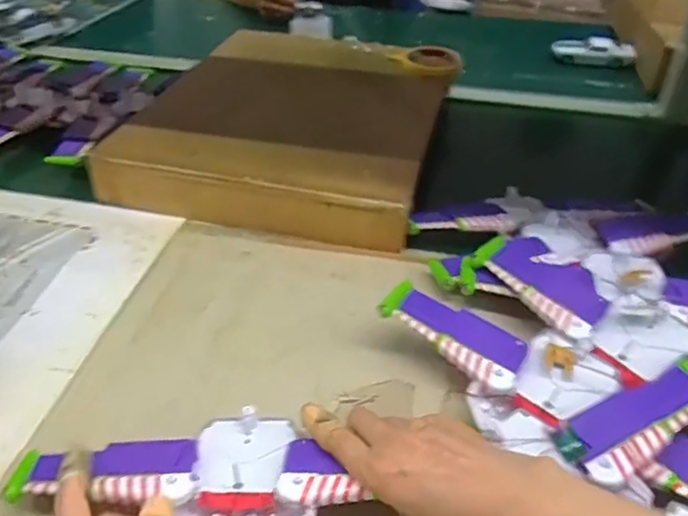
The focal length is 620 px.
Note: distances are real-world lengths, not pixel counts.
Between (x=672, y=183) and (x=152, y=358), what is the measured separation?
0.823 m

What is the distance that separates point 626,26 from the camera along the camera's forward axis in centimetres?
116.3

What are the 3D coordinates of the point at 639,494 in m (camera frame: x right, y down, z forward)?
(0.189, 0.151, 0.398)

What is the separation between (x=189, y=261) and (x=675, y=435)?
445mm

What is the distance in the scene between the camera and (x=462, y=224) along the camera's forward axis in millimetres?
653

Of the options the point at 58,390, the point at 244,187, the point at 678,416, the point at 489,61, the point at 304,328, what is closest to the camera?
the point at 678,416

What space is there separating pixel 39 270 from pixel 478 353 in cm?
42.9

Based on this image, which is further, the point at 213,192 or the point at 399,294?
the point at 213,192

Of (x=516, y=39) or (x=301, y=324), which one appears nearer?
(x=301, y=324)

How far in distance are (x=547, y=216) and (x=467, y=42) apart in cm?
66.0

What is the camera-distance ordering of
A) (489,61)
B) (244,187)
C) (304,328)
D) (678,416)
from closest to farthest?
(678,416)
(304,328)
(244,187)
(489,61)

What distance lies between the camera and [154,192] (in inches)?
26.58

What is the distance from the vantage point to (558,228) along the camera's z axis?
64.4 cm

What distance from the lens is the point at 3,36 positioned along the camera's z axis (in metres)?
1.107

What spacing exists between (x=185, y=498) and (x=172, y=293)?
233 mm

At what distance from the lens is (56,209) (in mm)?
700

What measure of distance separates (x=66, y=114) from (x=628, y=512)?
2.648ft

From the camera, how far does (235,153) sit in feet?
2.154

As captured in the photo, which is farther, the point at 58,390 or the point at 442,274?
the point at 442,274

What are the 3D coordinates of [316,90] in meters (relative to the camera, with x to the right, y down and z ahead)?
(-0.037, -0.226, 0.842)

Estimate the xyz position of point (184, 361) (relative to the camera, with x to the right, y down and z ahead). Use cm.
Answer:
(-13.6, 8.8, 53.2)

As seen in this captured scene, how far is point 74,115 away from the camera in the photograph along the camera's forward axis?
0.852 meters

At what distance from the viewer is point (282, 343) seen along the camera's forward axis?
54.8cm
